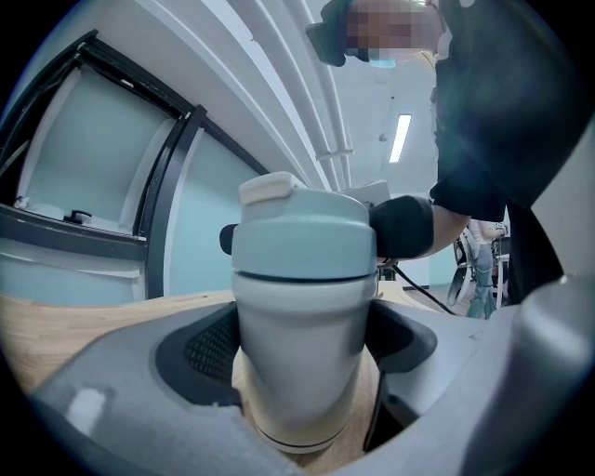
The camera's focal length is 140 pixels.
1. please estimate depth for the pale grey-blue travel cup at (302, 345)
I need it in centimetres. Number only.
5.4
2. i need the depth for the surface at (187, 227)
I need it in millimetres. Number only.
710
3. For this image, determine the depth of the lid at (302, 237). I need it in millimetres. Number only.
52
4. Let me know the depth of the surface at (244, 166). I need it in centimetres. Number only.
118.8
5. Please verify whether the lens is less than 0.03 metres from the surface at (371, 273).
no
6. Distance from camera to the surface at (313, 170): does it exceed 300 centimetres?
no
